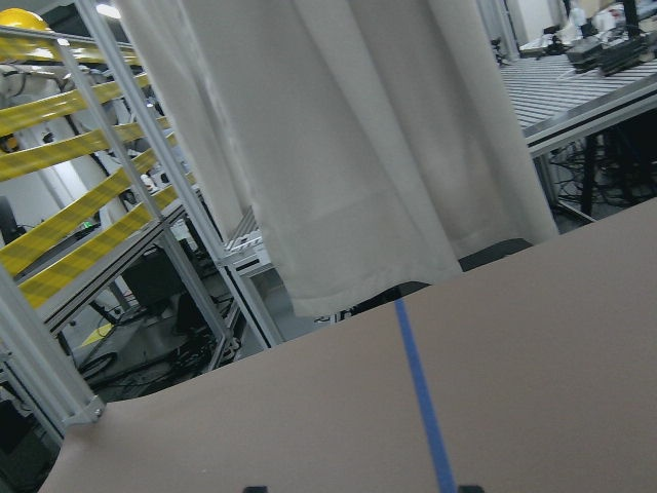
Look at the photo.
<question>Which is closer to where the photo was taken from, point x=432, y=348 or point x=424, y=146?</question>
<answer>point x=432, y=348</answer>
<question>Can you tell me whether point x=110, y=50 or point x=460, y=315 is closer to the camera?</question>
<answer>point x=460, y=315</answer>
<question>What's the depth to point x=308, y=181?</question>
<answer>about 105.4 cm</answer>
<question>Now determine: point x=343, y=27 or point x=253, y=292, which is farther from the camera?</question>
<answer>point x=253, y=292</answer>
